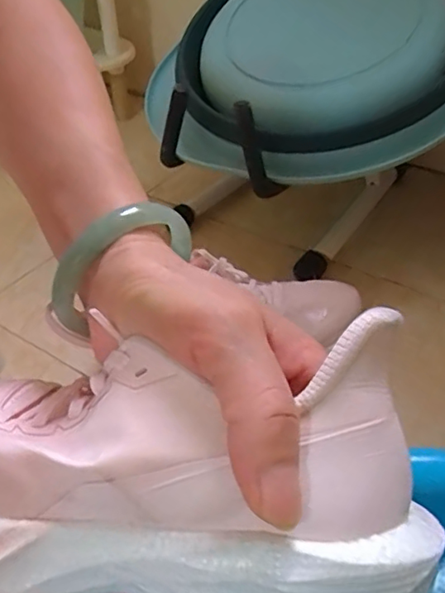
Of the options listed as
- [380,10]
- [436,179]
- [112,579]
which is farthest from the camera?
[436,179]

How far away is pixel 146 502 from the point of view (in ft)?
0.596

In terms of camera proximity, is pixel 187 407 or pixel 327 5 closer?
pixel 187 407

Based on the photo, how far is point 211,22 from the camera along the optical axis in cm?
65.9

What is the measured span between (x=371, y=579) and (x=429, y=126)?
0.471 m

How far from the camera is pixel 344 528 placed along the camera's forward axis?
0.173m

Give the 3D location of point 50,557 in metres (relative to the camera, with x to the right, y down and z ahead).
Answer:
(-0.058, 0.089, 0.194)

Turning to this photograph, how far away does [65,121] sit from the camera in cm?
26.1

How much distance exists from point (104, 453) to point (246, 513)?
0.161 feet

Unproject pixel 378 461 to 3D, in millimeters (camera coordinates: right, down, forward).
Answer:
(49, 52, 179)

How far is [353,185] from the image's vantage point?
0.773 meters

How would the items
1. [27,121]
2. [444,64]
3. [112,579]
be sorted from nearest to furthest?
[112,579]
[27,121]
[444,64]

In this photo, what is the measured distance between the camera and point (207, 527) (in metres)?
0.177

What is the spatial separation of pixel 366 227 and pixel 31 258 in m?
0.475

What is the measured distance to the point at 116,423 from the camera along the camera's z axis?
19.0 centimetres

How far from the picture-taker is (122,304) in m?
0.197

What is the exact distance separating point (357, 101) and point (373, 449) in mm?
478

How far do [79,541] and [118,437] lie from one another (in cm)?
4.0

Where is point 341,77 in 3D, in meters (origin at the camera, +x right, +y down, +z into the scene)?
(0.126, -0.232, 0.599)

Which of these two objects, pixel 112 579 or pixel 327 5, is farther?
pixel 327 5

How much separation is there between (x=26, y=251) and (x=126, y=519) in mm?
530

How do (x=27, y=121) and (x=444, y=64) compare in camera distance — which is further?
(x=444, y=64)

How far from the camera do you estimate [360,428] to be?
7.02 inches
